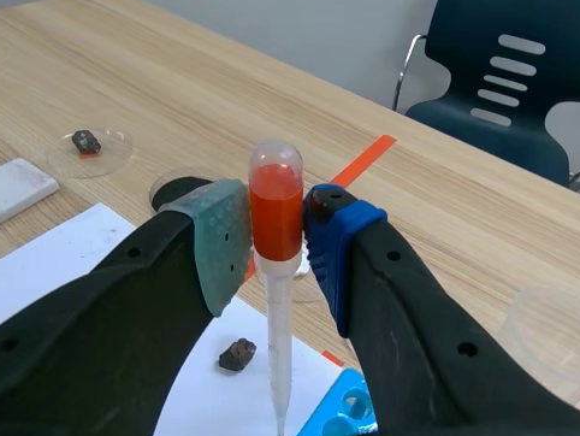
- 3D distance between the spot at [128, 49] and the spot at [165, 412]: 23 inches
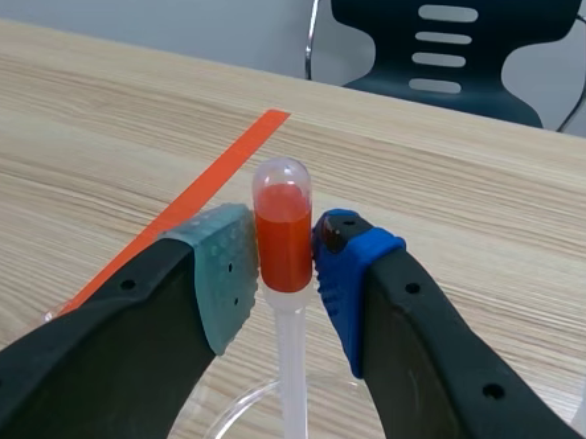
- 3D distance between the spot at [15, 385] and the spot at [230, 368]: 7 inches
